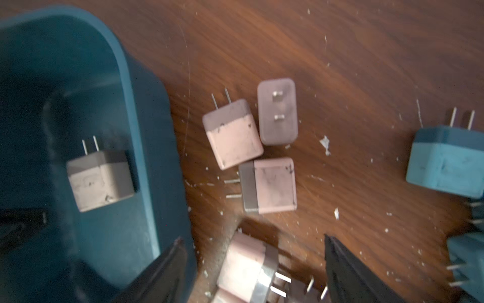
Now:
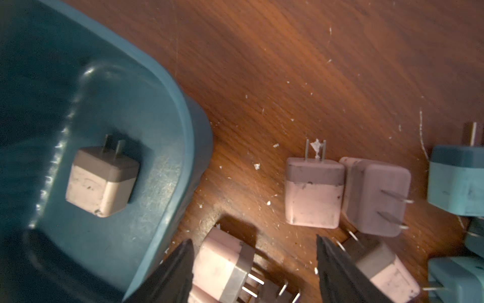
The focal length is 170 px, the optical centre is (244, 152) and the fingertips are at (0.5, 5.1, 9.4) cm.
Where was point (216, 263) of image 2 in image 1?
[243, 266]
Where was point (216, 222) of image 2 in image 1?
[237, 226]
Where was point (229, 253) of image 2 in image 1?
[255, 254]
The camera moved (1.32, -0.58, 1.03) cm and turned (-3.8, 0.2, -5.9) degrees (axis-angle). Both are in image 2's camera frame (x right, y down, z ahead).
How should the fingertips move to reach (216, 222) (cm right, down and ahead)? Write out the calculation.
Same point in image 1: (237, 226)
Lens distortion: small
Corrected for the turn = (237, 226) rotated by (3.8, -0.2, 5.9) degrees = (230, 212)
Shift in x = 230 − 216 = 14 px
Pixels from centre = 230 − 244 = -14 px
Depth = (focal length × move right − pixels from centre × move ahead) / shift = (170 × 1.32 − (-14) × 1.03) / 14 = (224.4 − (-14.42)) / 14 = 238.82 / 14 = 17.1 cm
Right of the camera ≈ -2.8 cm
Down from the camera ≈ 6.5 cm
Offset = (right, down, depth) − fingertips = (-2.8, 6.5, 17.1) − (0.5, 5.1, 9.4) = (-3.3, 1.4, 7.7) cm
Would the fingertips close on that exact spot? no
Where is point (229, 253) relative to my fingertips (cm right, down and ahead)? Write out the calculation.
Same point in image 1: (255, 254)
Lens distortion: small, but non-square pixels can throw off triangulation
Depth by eye ≈ 13.6 cm
Right of the camera ≈ -1.3 cm
Down from the camera ≈ 7.6 cm
Offset = (right, down, depth) − fingertips = (-1.3, 7.6, 13.6) − (0.5, 5.1, 9.4) = (-1.8, 2.5, 4.2) cm
Would the fingertips close on that exact spot? no
